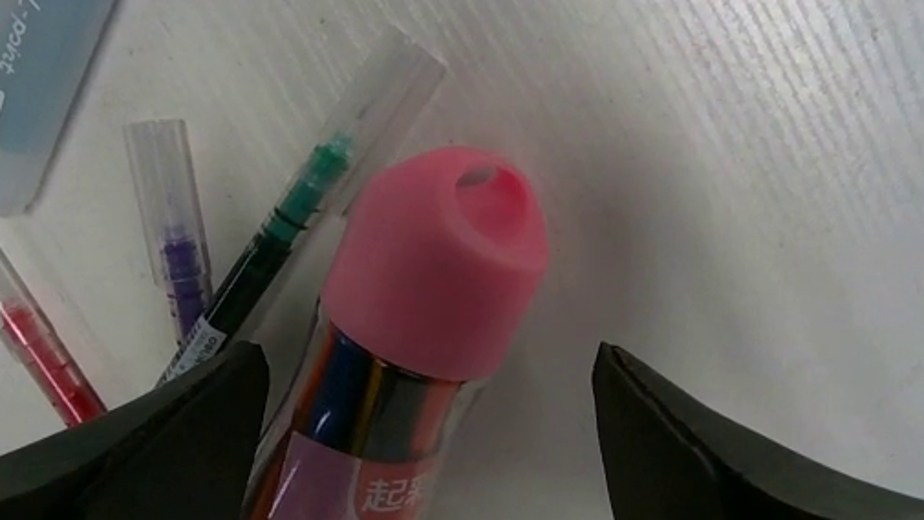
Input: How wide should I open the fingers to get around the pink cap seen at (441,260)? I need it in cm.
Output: Roughly 4 cm
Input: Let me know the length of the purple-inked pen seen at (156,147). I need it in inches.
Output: Roughly 2 in
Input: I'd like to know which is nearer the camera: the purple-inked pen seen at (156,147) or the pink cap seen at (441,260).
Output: The pink cap
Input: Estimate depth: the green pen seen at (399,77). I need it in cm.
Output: Roughly 16 cm
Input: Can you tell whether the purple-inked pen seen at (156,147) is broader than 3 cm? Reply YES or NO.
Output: NO
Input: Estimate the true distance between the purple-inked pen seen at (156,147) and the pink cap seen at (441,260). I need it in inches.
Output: Roughly 3 in
